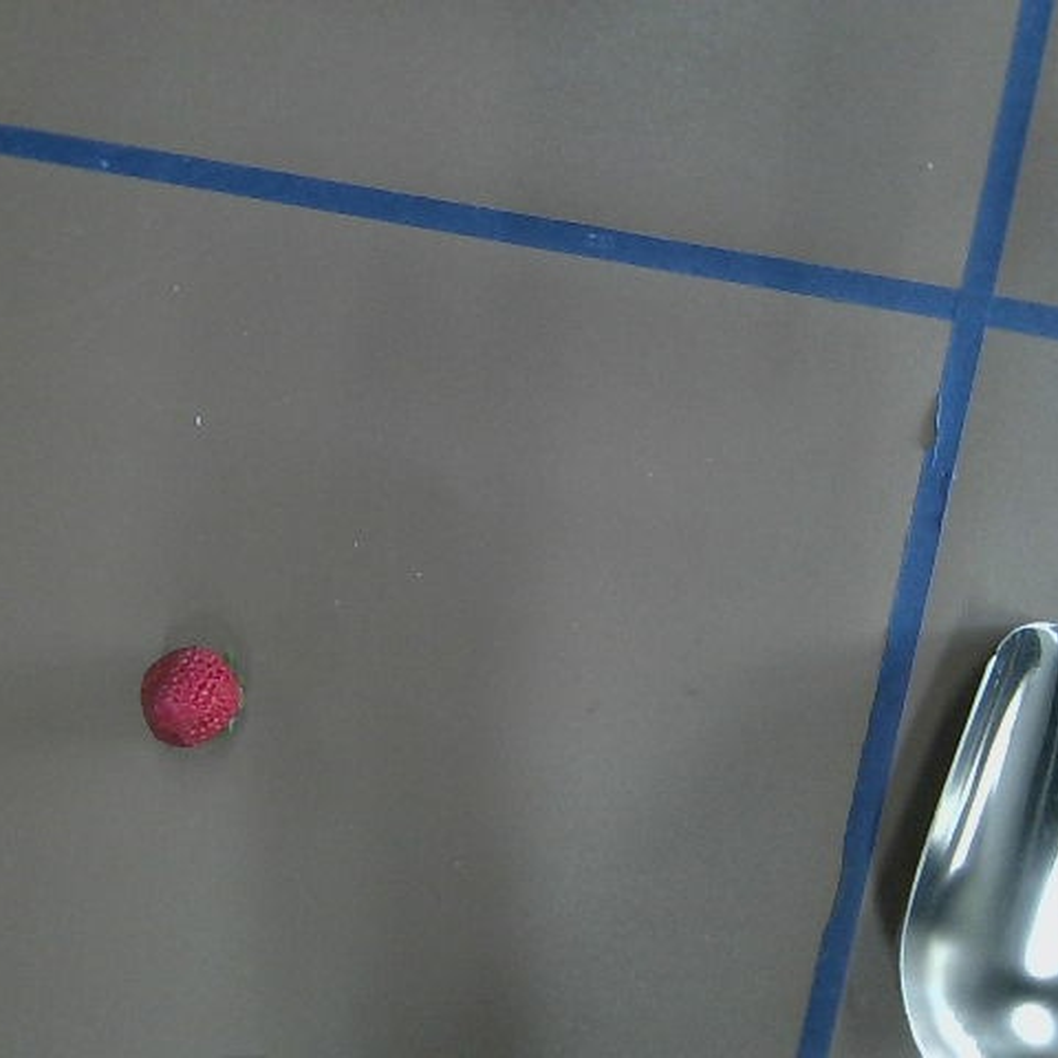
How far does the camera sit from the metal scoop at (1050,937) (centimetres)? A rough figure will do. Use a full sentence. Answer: From the viewpoint of this photo, the metal scoop at (1050,937) is 31 cm away.
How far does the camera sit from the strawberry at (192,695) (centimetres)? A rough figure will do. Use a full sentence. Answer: From the viewpoint of this photo, the strawberry at (192,695) is 32 cm away.
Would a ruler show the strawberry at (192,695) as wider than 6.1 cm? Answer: no
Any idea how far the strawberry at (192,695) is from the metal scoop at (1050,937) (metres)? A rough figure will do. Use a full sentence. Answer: Measured point to point, the strawberry at (192,695) and the metal scoop at (1050,937) are 0.27 m apart.
